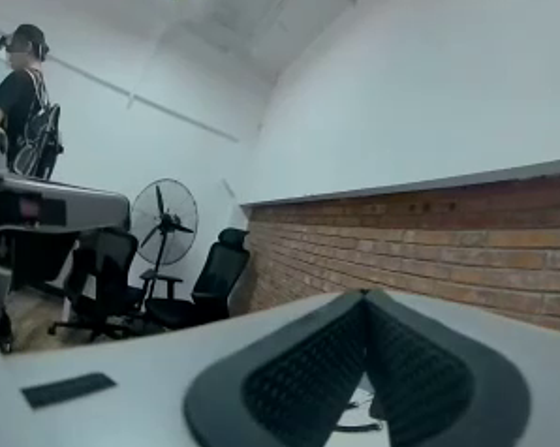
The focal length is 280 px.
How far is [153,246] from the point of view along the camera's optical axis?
9.092 ft

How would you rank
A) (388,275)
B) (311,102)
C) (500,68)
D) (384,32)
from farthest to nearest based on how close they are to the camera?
(311,102) > (384,32) > (388,275) > (500,68)

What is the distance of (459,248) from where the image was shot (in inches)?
31.60

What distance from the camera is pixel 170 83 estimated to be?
2.973 meters

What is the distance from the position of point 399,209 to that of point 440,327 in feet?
3.647

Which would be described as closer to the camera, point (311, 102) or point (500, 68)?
point (500, 68)

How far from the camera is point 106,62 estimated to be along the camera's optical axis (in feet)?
8.925

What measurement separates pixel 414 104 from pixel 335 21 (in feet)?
5.703

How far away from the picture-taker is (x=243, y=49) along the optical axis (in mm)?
3000

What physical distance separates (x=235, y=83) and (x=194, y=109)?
1.989ft

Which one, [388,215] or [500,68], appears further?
[388,215]

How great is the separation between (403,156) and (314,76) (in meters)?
1.519

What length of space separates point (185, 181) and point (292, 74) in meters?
1.602

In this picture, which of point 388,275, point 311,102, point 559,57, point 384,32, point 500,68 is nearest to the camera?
point 559,57

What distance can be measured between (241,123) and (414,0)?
2.460 metres

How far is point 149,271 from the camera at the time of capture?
7.707 ft

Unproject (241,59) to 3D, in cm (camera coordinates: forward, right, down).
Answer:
(320.3, -57.1, -197.9)

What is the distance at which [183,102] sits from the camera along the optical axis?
9.941 ft

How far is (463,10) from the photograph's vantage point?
74.5 cm

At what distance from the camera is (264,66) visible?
3221mm

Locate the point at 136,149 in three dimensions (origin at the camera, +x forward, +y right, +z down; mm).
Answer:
(2880, -1510, -694)

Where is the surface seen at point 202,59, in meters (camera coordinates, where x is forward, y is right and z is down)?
(3.086, -1.026, -1.877)

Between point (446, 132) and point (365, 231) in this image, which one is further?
point (365, 231)
